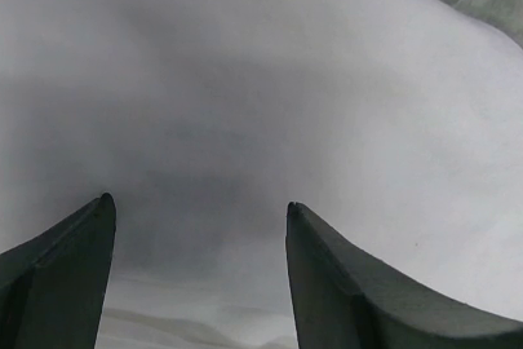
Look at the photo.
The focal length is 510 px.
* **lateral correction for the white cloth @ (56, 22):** Left: 0.04 metres
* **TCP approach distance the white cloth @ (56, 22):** 0.03 metres
